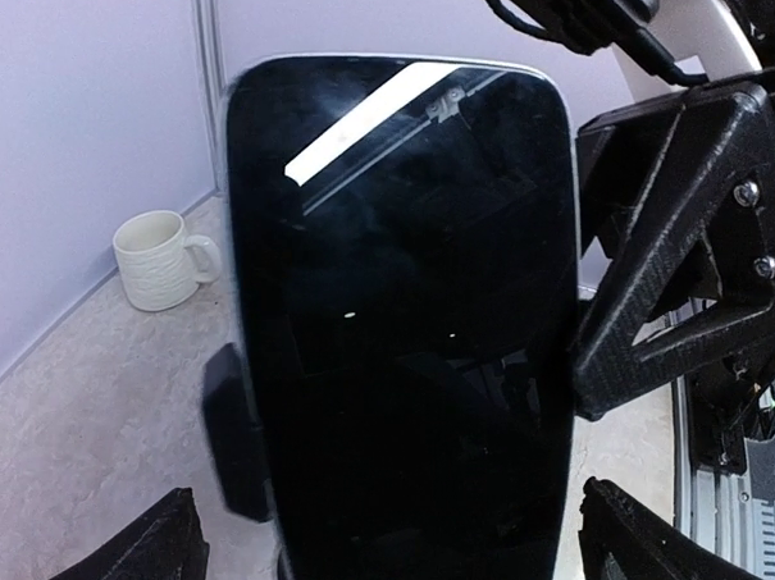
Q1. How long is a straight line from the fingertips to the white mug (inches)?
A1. 17.6 inches

